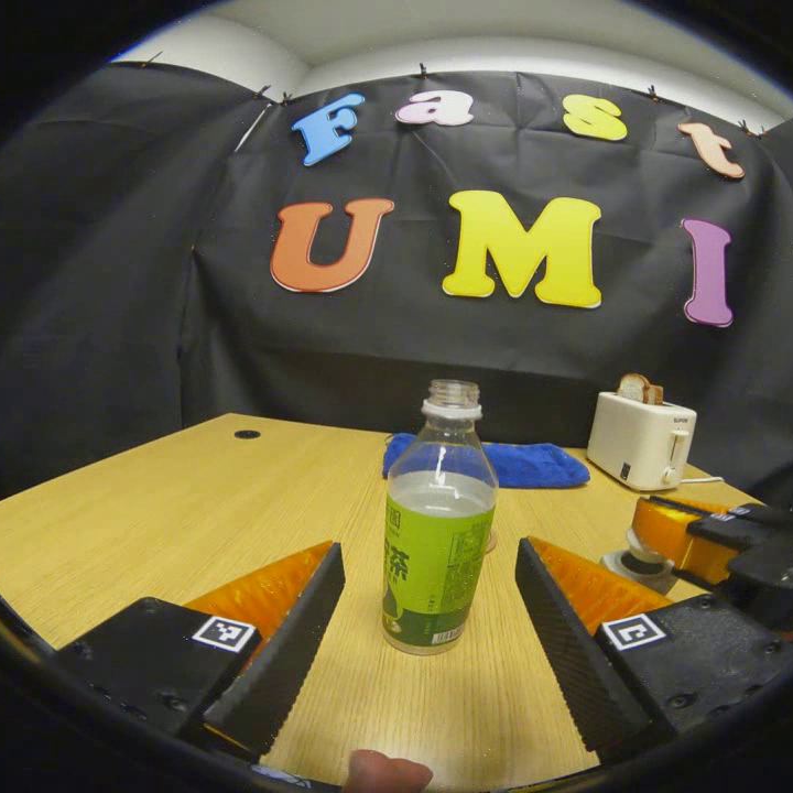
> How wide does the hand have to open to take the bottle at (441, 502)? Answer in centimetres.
Roughly 5.0 centimetres
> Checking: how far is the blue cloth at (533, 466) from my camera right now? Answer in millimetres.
Roughly 539 millimetres
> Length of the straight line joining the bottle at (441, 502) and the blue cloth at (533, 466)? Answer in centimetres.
Roughly 42.4 centimetres
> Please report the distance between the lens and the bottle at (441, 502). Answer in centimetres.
Roughly 15.2 centimetres
